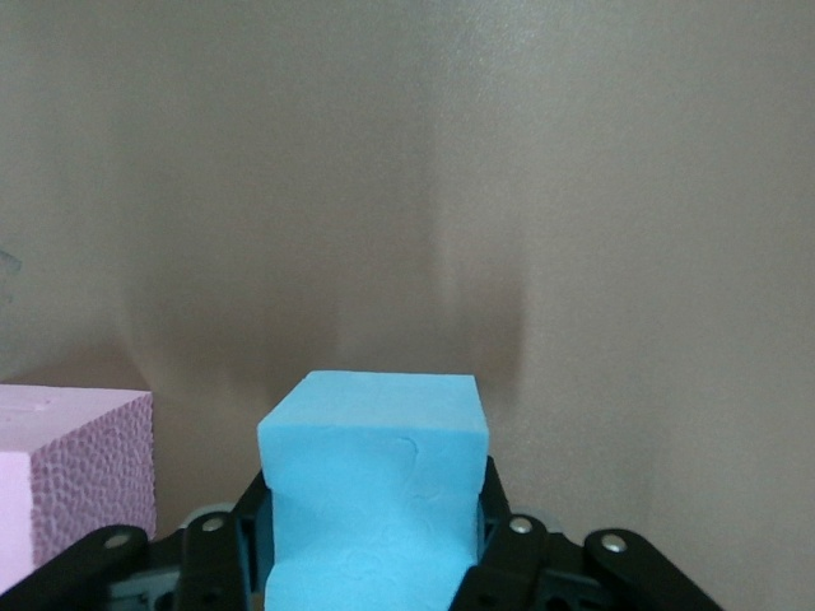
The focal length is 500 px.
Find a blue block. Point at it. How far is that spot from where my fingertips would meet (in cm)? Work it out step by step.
Where the fingertips would meet: pixel (380, 497), depth ≈ 16.4 cm
Blue block: pixel (375, 457), depth ≈ 12.6 cm
Ahead = object depth − fingertip depth = 12.6 − 16.4 = -3.8 cm
Right of the fingertips ≈ 0.1 cm
Down from the fingertips ≈ -2.5 cm
Total distance = √(ahead² + right² + down²) = √((-3.8)² + 0.1² + (-2.5)²) = 4.5 cm
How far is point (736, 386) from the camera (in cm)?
17.9
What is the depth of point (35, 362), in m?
0.187
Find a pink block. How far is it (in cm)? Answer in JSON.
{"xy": [78, 476], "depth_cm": 14.8}
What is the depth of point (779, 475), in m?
0.183
